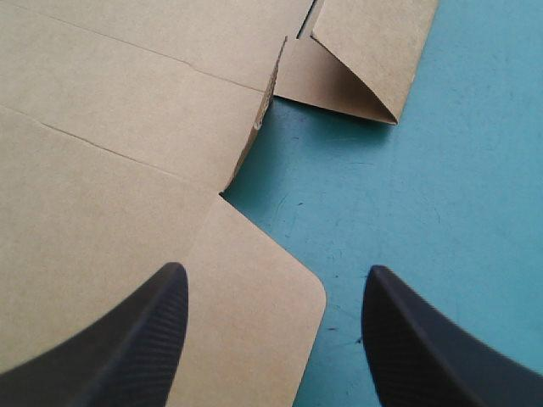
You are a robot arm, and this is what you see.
Question: Is the spot at pixel (x=229, y=151) in excess of 80 cm from the lens?
(A) Yes
(B) No
Answer: (B)

Question: From this vantage point, how far off is the spot at pixel (x=37, y=68)?
(A) 36.7 cm
(B) 18.9 cm
Answer: (A)

Question: What is the depth value of the spot at pixel (x=255, y=362)?
(A) 5.8 cm
(B) 12.6 cm
(C) 27.5 cm
Answer: (C)

Question: Could you estimate how far the spot at pixel (x=21, y=46) is from the camera?
(A) 37.6 cm
(B) 77.6 cm
Answer: (A)

